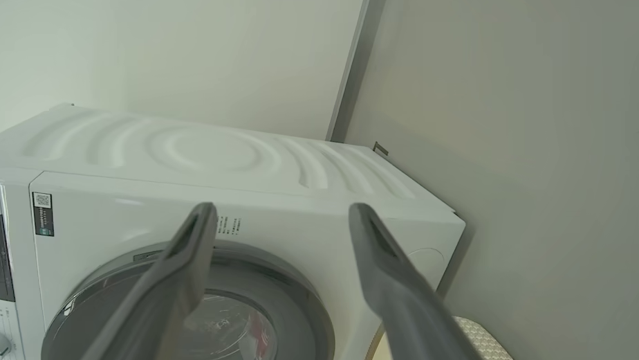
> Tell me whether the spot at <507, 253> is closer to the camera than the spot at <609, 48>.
no
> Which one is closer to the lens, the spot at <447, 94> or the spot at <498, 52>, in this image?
the spot at <498, 52>
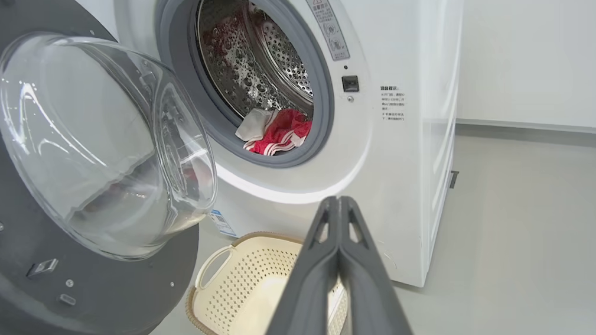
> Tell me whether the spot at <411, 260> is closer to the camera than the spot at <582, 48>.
yes
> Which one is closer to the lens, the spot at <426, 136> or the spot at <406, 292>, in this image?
the spot at <426, 136>
